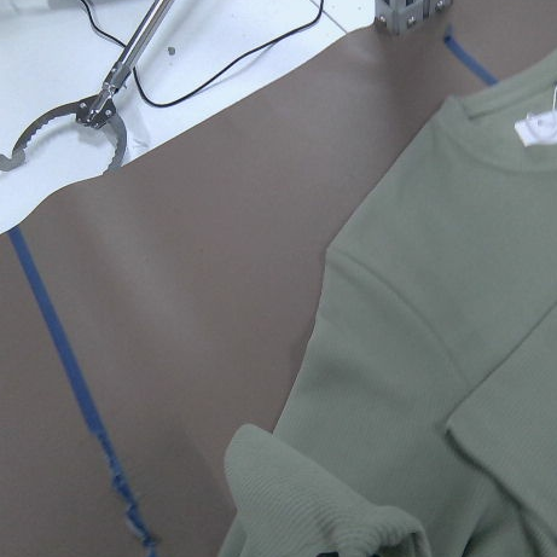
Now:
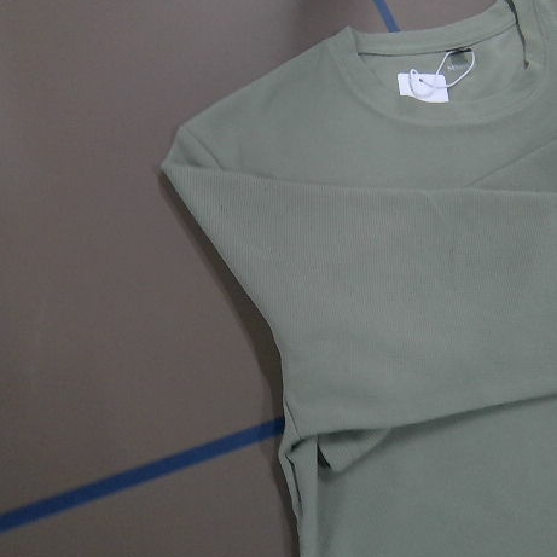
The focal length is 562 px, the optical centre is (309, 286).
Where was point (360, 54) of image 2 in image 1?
[471, 119]
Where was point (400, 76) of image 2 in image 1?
[518, 126]
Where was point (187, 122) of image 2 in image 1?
[332, 242]
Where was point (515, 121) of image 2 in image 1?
out of view
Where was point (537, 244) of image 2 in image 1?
out of view
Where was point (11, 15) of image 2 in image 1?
[143, 196]
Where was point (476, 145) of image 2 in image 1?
out of view
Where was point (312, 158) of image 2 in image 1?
[463, 238]
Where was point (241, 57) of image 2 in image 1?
[357, 162]
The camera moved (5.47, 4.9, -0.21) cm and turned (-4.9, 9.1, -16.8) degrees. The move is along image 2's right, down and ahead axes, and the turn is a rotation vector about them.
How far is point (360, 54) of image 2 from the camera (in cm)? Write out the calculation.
Same point in image 1: (471, 119)
Lens distortion: small
With the camera's turn undone = (471, 119) rotated by (4.9, -9.1, 16.8) degrees = (429, 115)
Parallax in x = 429 − 360 = 69 px
Pixels from centre = 429 − 309 = 120 px
Depth = (focal length × move right − pixels from centre × move ahead) / parallax = (562 × 5.47 − 120 × (-0.21)) / 69 = (3074.14 − (-25.2)) / 69 = 3099.34 / 69 = 44.9 cm
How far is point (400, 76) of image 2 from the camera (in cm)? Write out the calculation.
Same point in image 1: (518, 126)
Lens distortion: small
With the camera's turn undone = (518, 126) rotated by (4.9, -9.1, 16.8) degrees = (468, 136)
Parallax in x = 468 − 400 = 68 px
Pixels from centre = 468 − 309 = 159 px
Depth = (focal length × move right − pixels from centre × move ahead) / parallax = (562 × 5.47 − 159 × (-0.21)) / 68 = (3074.14 − (-33.39)) / 68 = 3107.53 / 68 = 45.7 cm
